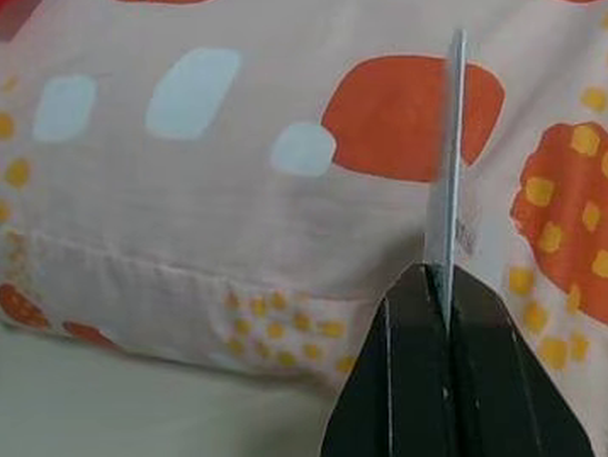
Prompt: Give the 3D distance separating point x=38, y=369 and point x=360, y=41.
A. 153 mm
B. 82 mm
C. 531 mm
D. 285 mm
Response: D

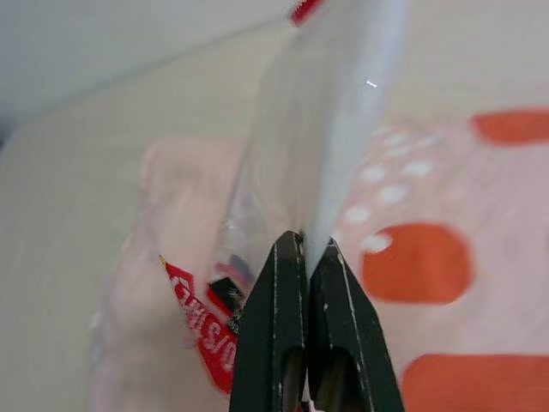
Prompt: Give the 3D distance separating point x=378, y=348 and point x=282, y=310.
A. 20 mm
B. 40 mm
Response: A

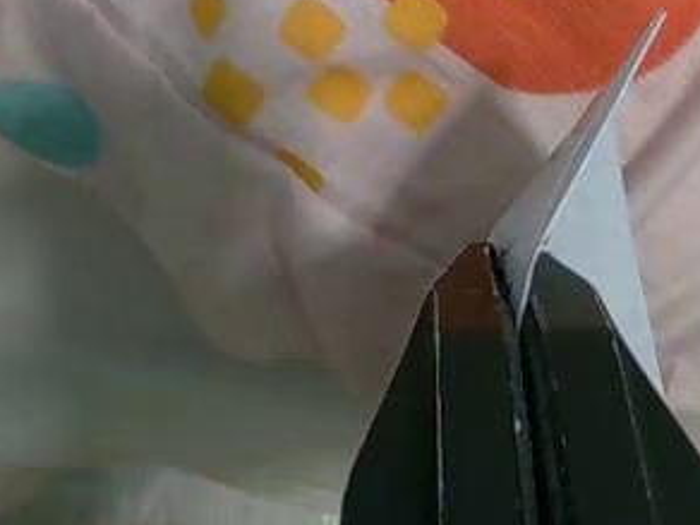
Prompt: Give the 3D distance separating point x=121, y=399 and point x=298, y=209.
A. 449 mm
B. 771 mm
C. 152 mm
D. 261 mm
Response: C

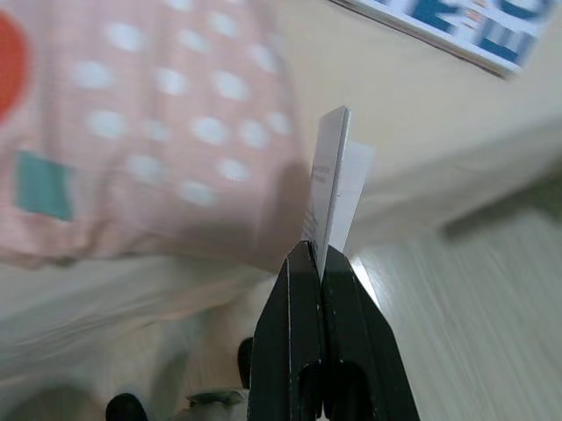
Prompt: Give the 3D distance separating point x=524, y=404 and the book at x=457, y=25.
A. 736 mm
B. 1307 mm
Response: A

